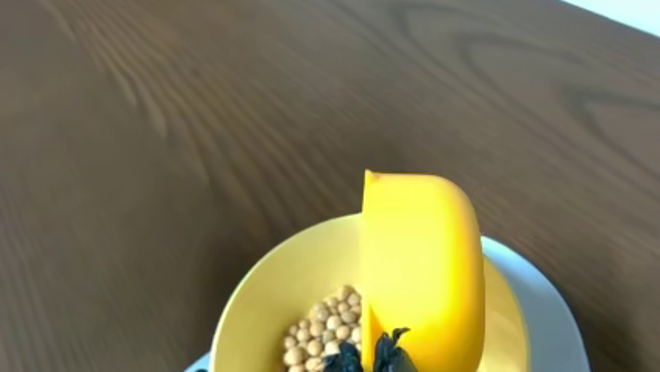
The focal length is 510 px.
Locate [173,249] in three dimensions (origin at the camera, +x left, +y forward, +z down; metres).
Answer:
(0.104, 0.343, 0.043)

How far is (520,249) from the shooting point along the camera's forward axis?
297 mm

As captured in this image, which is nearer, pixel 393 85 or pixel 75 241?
pixel 75 241

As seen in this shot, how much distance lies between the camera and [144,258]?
0.34 m

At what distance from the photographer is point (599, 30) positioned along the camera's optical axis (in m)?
0.42

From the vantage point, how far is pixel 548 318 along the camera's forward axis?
0.22 m

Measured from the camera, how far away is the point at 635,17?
1.353ft

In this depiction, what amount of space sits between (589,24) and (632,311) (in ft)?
0.91

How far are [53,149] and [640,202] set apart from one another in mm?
447

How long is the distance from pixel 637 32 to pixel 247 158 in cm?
33.7

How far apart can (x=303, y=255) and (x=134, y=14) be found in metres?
0.45

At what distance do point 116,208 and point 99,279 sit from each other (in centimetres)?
6.0

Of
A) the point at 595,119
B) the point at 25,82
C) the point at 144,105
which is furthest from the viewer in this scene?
the point at 25,82

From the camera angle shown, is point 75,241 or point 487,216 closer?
point 487,216

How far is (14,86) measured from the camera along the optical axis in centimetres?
51.4

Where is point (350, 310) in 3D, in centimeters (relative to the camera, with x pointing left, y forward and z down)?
(-1.0, 23.8, 5.9)

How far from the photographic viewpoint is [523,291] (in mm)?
235

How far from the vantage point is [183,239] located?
0.35m

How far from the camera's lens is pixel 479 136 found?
36.5 cm

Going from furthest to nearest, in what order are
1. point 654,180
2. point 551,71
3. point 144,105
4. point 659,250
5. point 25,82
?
point 25,82 > point 144,105 > point 551,71 > point 654,180 > point 659,250

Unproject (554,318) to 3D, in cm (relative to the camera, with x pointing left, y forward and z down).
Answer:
(-10.3, 22.4, 6.0)

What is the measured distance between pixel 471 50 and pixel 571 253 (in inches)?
8.39

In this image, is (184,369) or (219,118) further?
(219,118)
